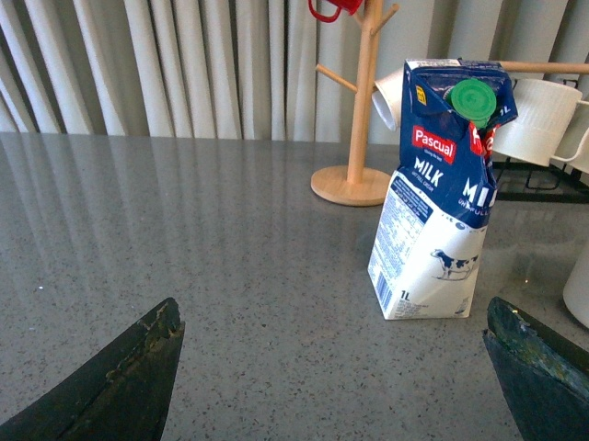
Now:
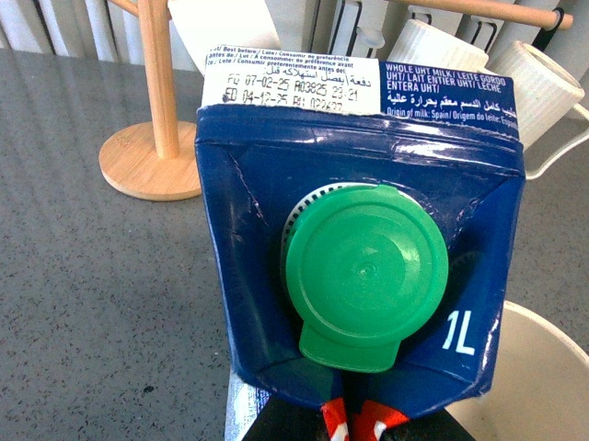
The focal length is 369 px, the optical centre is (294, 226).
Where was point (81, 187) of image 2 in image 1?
[306, 200]
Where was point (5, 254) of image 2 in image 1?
[285, 230]
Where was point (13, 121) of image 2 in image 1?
[243, 171]
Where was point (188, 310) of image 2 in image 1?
hidden
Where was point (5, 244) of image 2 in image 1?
[282, 226]
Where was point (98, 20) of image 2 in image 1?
[278, 111]
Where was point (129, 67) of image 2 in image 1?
[292, 140]
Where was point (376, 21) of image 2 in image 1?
hidden
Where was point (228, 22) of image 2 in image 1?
hidden
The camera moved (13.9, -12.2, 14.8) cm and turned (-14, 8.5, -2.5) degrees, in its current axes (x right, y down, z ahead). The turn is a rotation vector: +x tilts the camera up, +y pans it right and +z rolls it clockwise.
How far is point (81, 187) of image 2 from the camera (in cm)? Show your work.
In image 1: (306, 200)
Lens distortion: small
With the camera's turn undone = (306, 200) rotated by (14, -8.5, 2.5) degrees = (253, 105)
Disparity in x = 253 - 81 = 172 px
Pixels from centre = 253 - 294 = -41 px
Depth = (focal length × move right - pixels from centre × move ahead) / disparity = (369 × 13.9 - (-41) × 14.8) / 172 = (5129.1 - (-606.8)) / 172 = 5735.9 / 172 = 33.3 cm
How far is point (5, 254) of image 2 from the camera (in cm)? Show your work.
In image 1: (285, 230)
Lens distortion: small
With the camera's turn undone = (285, 230) rotated by (14, -8.5, 2.5) degrees = (230, 136)
Disparity in x = 230 - 5 = 225 px
Pixels from centre = 230 - 294 = -64 px
Depth = (focal length × move right - pixels from centre × move ahead) / disparity = (369 × 13.9 - (-64) × 14.8) / 225 = (5129.1 - (-947.2)) / 225 = 6076.3 / 225 = 27.0 cm
